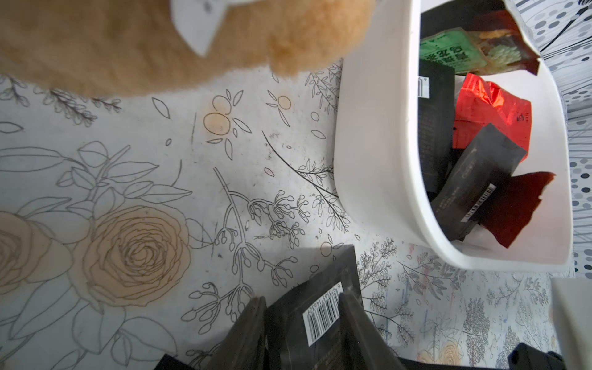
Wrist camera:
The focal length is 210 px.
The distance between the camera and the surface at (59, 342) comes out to seven centimetres.
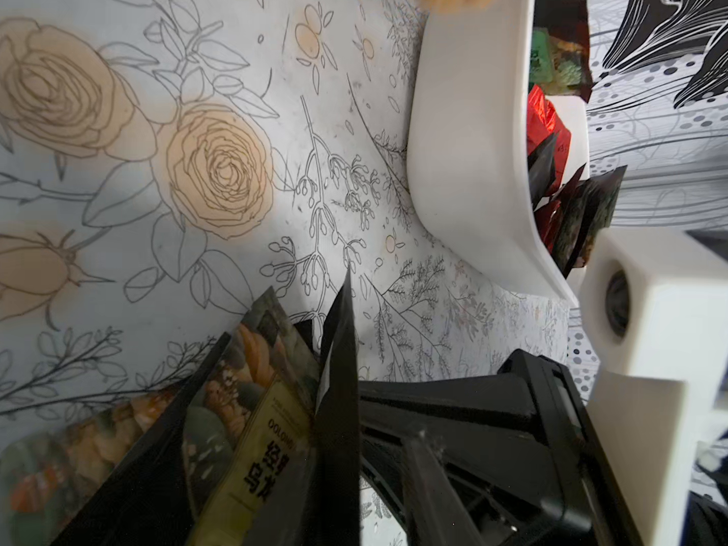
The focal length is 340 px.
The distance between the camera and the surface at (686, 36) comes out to fifty centimetres.
